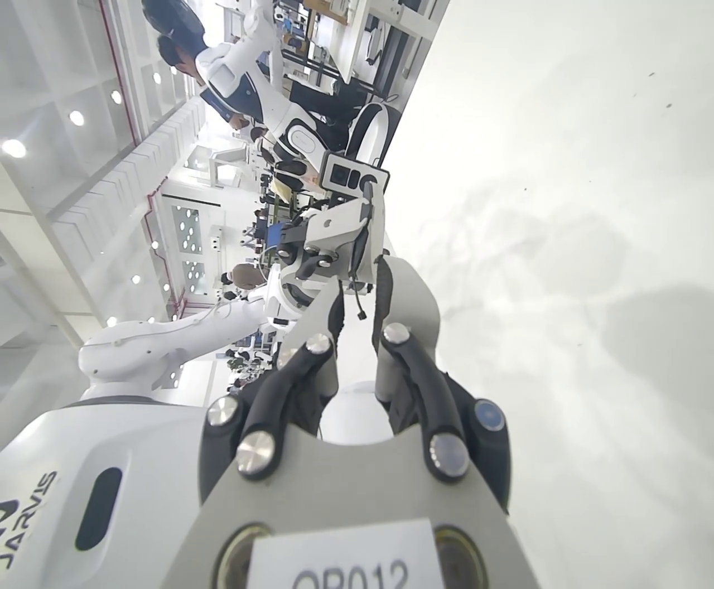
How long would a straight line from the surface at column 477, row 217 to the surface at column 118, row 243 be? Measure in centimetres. Estimated: 554.9 centimeters.
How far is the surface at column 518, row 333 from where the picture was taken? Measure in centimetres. About 22.8 centimeters.
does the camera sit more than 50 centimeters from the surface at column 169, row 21 yes
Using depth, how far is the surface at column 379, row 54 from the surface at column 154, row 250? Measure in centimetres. Roughly 539.8 centimeters in a straight line.
